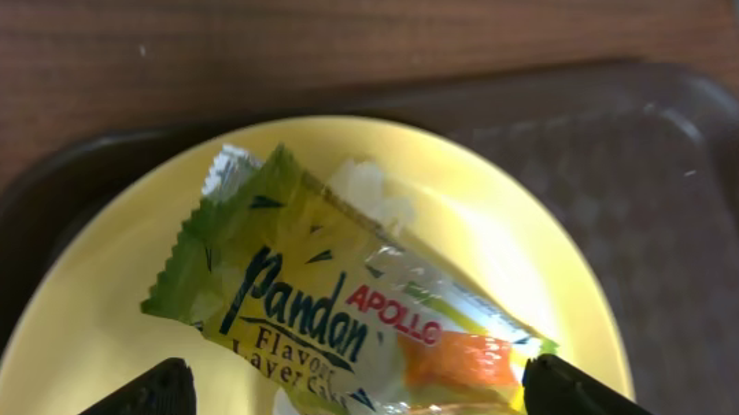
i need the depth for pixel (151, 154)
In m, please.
0.147 m
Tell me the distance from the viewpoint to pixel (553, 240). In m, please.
0.151 m
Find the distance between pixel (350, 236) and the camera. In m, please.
0.116 m
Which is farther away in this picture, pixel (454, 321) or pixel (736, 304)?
Pixel (736, 304)
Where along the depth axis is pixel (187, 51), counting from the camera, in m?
0.159 m
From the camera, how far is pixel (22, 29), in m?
0.147 m
